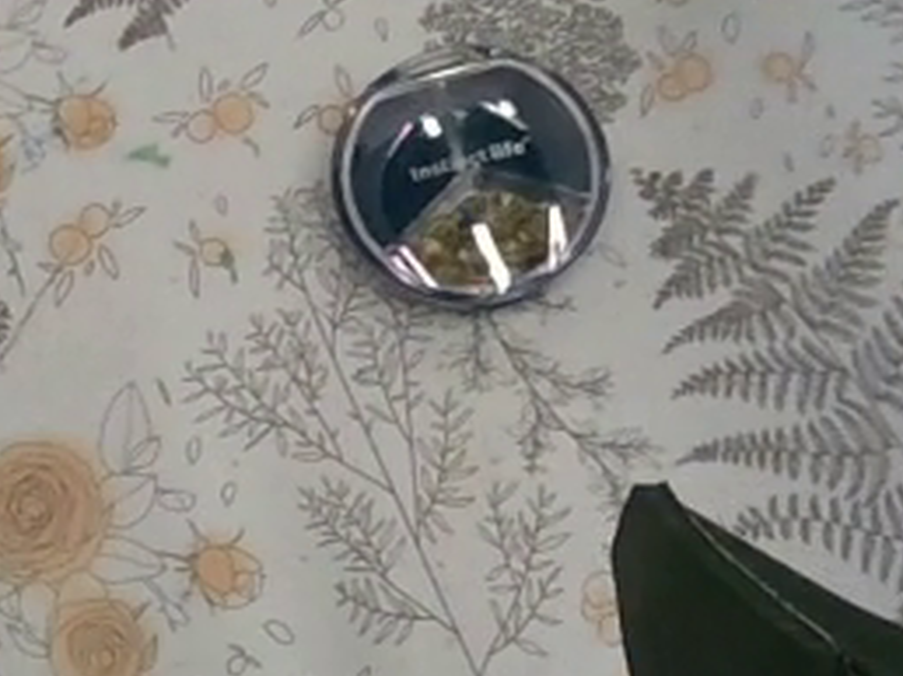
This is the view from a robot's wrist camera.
I need the width of the round tin located at [470, 155]. Measure in centimeters.

approximately 7.3 centimeters

What's the z-distance of the round tin located at [470, 155] from the camera in centimeters?

approximately 36.7 centimeters

